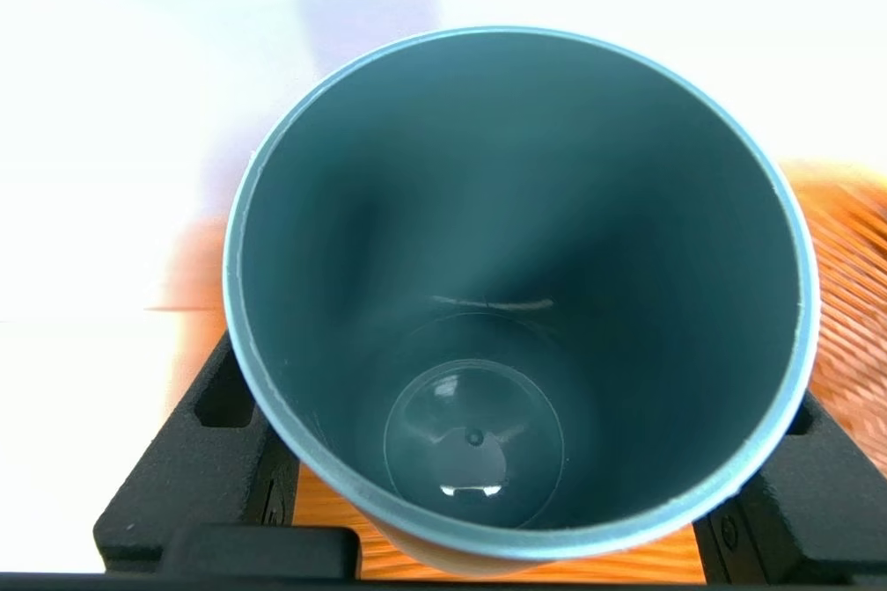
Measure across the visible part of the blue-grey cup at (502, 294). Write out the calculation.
Real size ≈ 7.2 cm
Opposite edges: (224, 294), (814, 294)
Apparent size = 814 − 224 = 590 px
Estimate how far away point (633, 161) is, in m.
0.102
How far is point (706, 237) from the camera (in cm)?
9.2
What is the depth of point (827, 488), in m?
0.070
